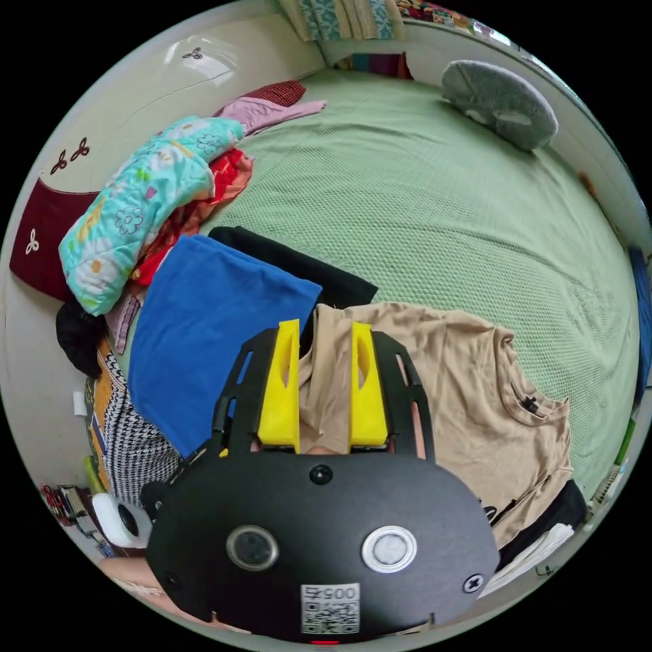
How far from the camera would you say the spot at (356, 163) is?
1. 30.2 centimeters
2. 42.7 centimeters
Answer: 1
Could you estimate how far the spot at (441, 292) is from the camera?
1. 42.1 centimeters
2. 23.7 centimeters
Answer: 2
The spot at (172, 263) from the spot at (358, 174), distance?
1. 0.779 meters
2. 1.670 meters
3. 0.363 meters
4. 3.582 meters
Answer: 3
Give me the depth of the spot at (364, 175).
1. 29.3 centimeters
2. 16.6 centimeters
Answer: 1
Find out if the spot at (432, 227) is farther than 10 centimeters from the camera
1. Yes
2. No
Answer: 1
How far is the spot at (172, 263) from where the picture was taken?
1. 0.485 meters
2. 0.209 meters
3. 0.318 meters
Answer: 2
